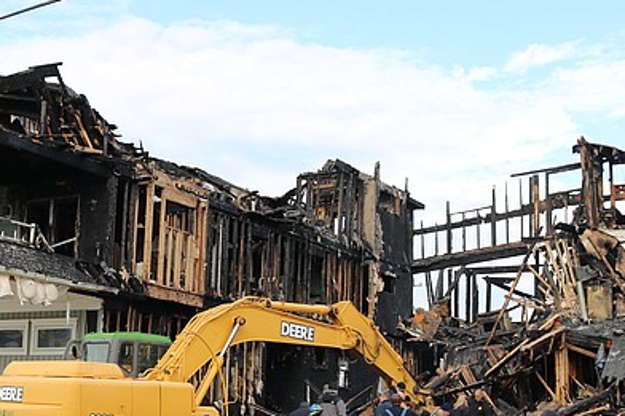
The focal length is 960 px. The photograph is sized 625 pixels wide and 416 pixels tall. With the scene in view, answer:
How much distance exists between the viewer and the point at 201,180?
24736 mm

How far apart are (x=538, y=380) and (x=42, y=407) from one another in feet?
39.3

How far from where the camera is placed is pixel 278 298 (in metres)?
25.9

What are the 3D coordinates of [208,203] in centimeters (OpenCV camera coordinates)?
(-263, -11, 2403)

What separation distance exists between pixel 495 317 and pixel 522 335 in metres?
4.07

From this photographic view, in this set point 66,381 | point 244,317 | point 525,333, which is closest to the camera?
point 66,381

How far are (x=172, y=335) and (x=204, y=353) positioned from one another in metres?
8.61

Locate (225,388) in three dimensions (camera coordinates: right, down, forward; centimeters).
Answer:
(-208, 431, 2257)

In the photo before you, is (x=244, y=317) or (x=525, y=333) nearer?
(x=244, y=317)

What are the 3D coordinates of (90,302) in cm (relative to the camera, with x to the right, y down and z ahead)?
(-504, 213, 2135)

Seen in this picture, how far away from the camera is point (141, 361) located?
1572 cm

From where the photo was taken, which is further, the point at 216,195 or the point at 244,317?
the point at 216,195

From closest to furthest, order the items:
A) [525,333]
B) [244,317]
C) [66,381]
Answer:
[66,381] < [244,317] < [525,333]

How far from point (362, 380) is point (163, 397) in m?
15.4

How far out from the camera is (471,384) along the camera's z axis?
20.7m

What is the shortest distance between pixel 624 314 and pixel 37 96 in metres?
14.1

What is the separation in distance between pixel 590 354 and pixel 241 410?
7.76m

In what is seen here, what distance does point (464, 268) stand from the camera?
31.7 metres

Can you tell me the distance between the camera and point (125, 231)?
2191 cm

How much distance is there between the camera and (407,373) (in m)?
18.9

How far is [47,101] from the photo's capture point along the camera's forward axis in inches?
852

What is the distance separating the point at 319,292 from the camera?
92.3 feet

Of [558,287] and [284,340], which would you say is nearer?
[284,340]
